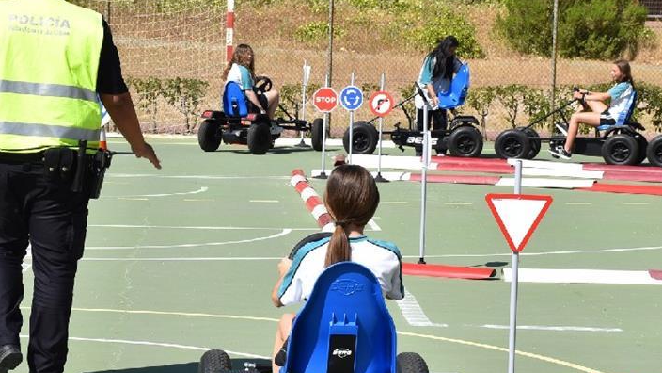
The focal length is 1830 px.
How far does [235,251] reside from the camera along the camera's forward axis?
50.1 feet

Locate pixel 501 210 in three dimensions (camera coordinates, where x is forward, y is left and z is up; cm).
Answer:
(905, -84, -12)

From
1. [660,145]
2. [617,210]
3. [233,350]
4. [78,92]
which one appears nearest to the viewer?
[78,92]

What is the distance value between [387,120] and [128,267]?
18.6m

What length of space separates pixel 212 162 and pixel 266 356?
15.2 meters

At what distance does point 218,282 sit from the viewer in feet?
43.6

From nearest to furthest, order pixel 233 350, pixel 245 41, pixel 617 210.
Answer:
pixel 233 350, pixel 617 210, pixel 245 41

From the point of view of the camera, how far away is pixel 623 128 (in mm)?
25140

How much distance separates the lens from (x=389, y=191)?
21304mm

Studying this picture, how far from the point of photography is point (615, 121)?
82.8 feet

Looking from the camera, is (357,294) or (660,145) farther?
(660,145)

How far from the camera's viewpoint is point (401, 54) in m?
39.2

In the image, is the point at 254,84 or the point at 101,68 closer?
the point at 101,68

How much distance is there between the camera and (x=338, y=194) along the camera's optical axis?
22.3 ft

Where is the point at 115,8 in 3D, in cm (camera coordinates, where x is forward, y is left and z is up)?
(3725, 439, 361)

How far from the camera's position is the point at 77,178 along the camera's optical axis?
8.49 m

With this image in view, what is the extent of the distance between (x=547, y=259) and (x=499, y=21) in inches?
998

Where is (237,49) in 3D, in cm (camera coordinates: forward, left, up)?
(2625, 134, 196)

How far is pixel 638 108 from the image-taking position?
102 feet

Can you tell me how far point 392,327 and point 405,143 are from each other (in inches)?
790

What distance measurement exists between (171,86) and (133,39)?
17.9ft

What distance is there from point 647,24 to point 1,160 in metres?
36.4
